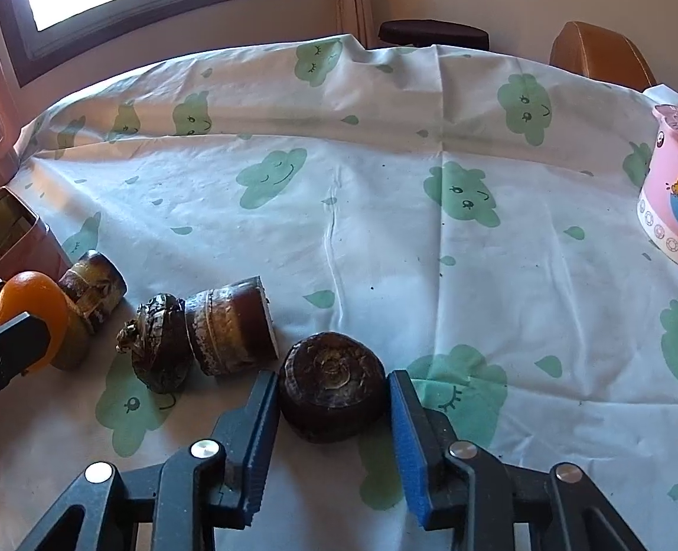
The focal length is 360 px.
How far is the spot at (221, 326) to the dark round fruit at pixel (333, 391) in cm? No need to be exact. 4 centimeters.
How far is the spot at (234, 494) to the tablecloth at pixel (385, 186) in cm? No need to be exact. 18 centimeters.
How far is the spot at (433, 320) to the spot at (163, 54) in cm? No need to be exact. 147 centimeters.
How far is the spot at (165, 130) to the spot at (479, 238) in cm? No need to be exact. 29 centimeters.
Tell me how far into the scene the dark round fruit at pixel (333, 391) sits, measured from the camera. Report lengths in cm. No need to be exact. 11 centimeters.
